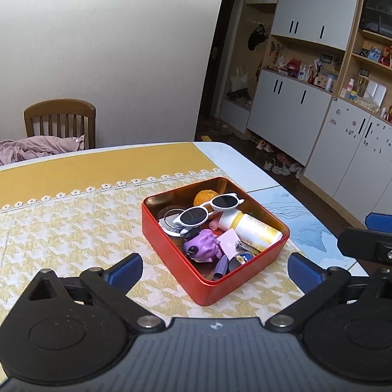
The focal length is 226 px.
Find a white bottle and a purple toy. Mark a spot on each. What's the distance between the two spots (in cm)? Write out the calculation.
White bottle: at (251, 228), depth ≈ 36.5 cm
Purple toy: at (204, 247), depth ≈ 31.2 cm
Gap across the image ≈ 7.7 cm
Depth gap = 36.5 - 31.2 = 5.3 cm
Total distance = sqrt(gap across the image^2 + depth gap^2) = sqrt(7.7^2 + 5.3^2) = 9.3 cm
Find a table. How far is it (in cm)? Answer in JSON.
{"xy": [233, 157], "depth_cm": 68.7}
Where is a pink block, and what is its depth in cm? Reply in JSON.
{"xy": [229, 240], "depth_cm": 35.5}
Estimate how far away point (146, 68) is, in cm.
106.1
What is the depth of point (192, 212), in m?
0.362
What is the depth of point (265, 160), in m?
2.429
